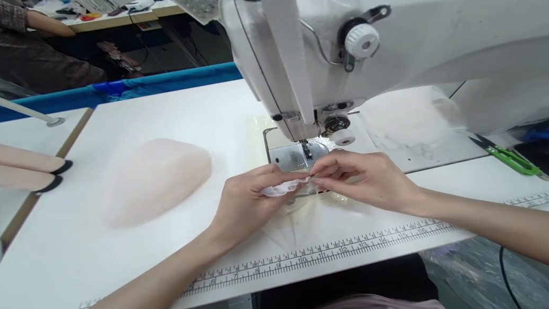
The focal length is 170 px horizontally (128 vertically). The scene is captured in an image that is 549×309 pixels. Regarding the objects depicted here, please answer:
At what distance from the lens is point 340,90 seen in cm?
12.1

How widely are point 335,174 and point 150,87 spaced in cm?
67.1

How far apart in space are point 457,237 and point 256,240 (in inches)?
9.84

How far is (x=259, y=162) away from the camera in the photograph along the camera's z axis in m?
0.298

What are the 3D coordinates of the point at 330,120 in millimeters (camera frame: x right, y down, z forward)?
(52, -41, 151)

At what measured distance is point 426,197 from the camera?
0.134 metres

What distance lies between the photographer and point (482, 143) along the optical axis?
20.3cm

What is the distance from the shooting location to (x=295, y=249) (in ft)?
0.658

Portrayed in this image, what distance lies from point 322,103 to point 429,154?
0.224 metres

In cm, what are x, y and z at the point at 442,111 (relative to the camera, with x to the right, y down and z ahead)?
(29.2, -10.3, 24.3)

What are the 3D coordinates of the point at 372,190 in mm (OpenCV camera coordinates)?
(96, 48, 147)

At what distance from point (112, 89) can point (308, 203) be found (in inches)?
27.02

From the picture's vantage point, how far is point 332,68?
0.106m

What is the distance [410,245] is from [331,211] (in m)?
0.105

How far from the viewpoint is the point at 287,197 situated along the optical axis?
188 mm

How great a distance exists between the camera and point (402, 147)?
9.23 inches

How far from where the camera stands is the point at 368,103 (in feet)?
0.991
